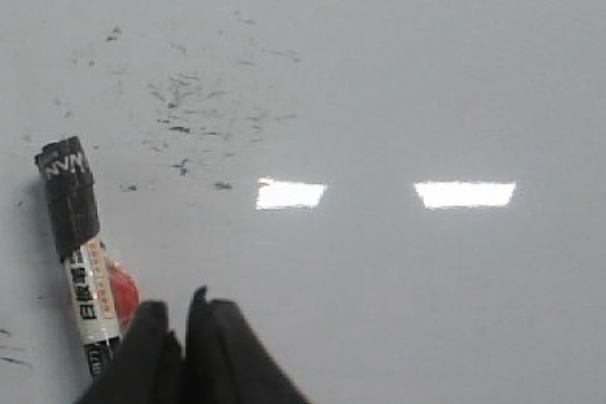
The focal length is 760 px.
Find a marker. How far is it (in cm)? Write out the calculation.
Location: (64, 166)
Edge pixels: (61, 262), (104, 251)
Span in pixels = sqrt((104 - 61)^2 + (262 - 251)^2) = 44 px
Physical span: about 1.8 cm
Depth = focal length * physical span / span in pixels = 760 * 1.8 / 44 = 31.1 cm
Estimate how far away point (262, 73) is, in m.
0.33
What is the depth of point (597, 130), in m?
0.33
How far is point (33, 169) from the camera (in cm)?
32.9
